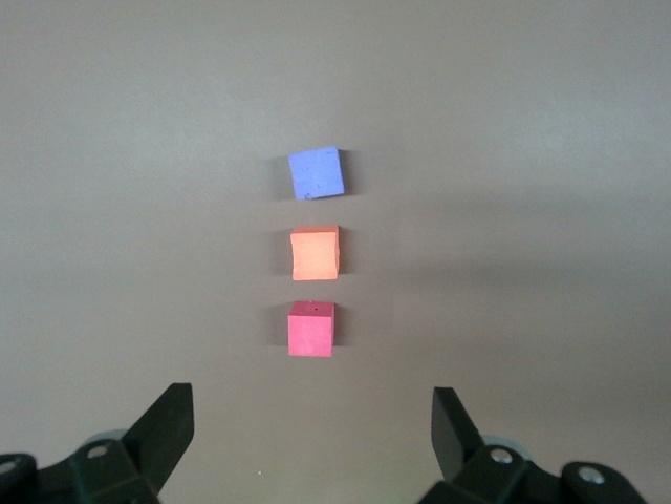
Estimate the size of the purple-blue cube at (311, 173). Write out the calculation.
True span ~ 6.2 cm
Edges: (292, 177), (341, 169)
Span in the image = sqrt((341 - 292)**2 + (177 - 169)**2) = 50 px
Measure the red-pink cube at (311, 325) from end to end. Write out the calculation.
True span ~ 7.8 cm
Edges: (311, 301), (311, 356)
Span in the image = 356 - 301 = 55 px
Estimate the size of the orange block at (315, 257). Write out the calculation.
True span ~ 7.0 cm
Edges: (314, 227), (316, 280)
Span in the image = sqrt((316 - 314)**2 + (280 - 227)**2) = 53 px
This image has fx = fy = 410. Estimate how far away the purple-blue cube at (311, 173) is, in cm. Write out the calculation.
Distance from the camera = focal length * true span / span in the image = 410 * 6.2 / 50 = 50.8 cm
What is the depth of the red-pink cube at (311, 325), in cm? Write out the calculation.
Distance from the camera = focal length * true span / span in the image = 410 * 7.8 / 55 = 58.1 cm
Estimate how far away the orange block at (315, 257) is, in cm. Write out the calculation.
Distance from the camera = focal length * true span / span in the image = 410 * 7.0 / 53 = 54.2 cm
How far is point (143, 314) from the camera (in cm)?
62.5
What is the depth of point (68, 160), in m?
0.579
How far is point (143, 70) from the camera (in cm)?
55.0
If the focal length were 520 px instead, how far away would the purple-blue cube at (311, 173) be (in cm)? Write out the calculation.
Distance from the camera = focal length * true span / span in the image = 520 * 6.2 / 50 = 64.5 cm
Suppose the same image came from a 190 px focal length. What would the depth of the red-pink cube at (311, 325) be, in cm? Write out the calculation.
Distance from the camera = focal length * true span / span in the image = 190 * 7.8 / 55 = 26.9 cm
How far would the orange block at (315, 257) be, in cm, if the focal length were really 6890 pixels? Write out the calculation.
Distance from the camera = focal length * true span / span in the image = 6890 * 7.0 / 53 = 910.0 cm
